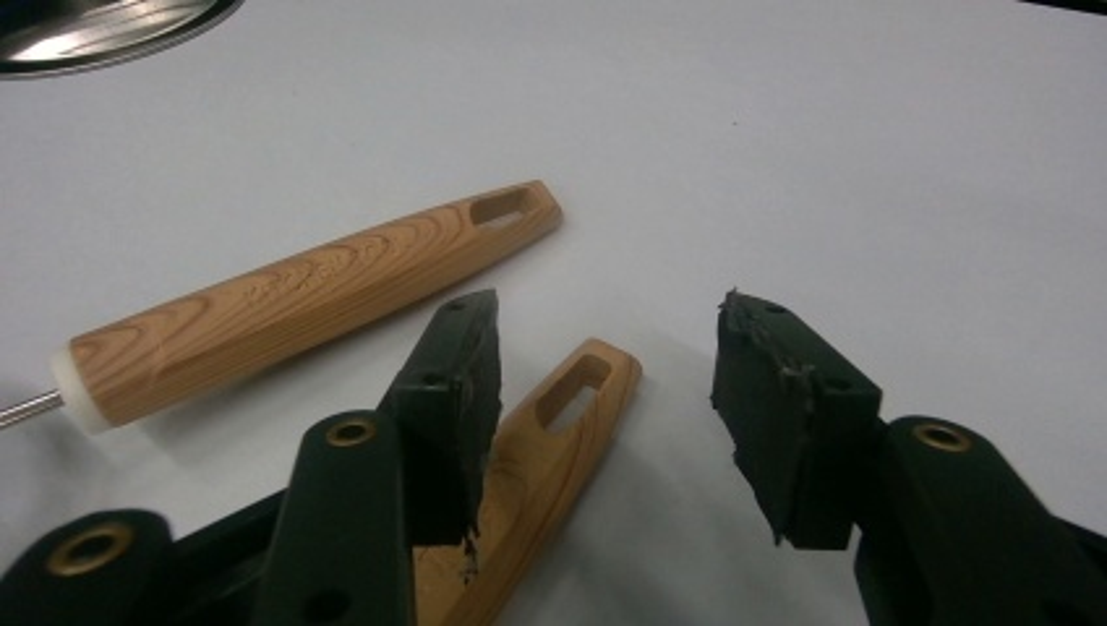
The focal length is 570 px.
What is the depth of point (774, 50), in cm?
24.7
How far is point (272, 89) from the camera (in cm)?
23.3
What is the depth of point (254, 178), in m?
0.195
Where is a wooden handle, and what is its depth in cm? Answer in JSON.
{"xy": [314, 301], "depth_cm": 13.0}
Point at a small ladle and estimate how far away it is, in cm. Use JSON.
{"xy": [549, 436], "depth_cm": 11.4}
